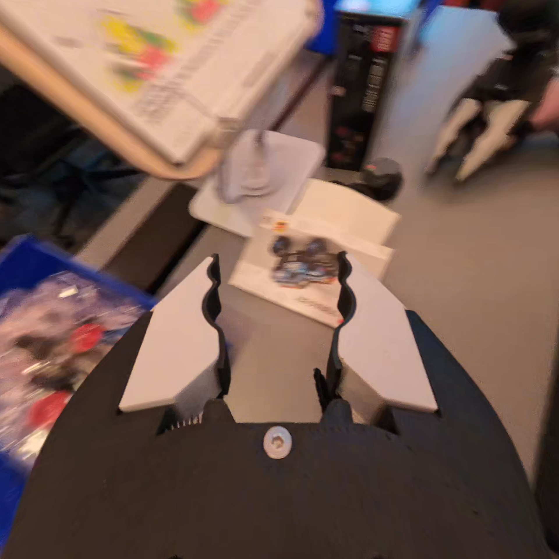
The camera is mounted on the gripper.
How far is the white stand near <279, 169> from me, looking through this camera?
42.1 cm
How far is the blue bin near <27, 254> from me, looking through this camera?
30.6 cm
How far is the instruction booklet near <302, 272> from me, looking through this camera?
33.0 cm
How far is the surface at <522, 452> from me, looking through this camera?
24.7 cm
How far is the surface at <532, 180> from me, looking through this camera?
36.4 cm
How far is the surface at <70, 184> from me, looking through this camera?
124.8 cm
